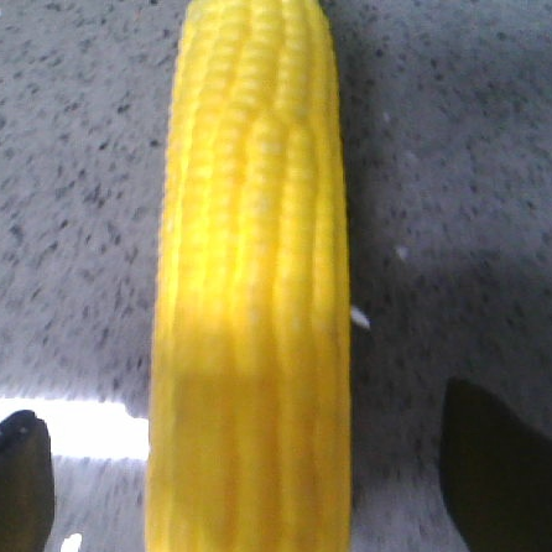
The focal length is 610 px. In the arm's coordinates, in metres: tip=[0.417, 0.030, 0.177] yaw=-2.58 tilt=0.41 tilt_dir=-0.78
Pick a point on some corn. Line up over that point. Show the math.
Corn: at (249, 470)
Where the gripper would land: (261, 431)
Gap right in the picture ~ -0.003 m
Gap up in the picture ~ -0.008 m
Picture right, in the arm's axes = (cos(yaw), sin(yaw)) = (cos(-2.58), sin(-2.58)) = (-0.846, -0.533)
Picture up, in the arm's axes = (-sin(yaw), cos(yaw)) = (0.533, -0.846)
Move = gap right * picture right + gap up * picture up = -0.003 * (-0.846, -0.533) + (-0.008) * (0.533, -0.846) = (-0.002, 0.008) m
Target = tip + move = (0.417, 0.030) + (-0.002, 0.008) = (0.415, 0.038) m
Length of the move = sqrt((-0.002)**2 + 0.008**2) = 0.008 m
Lined up before the move (within 0.02 m)? 0.008 < 0.02, so yes
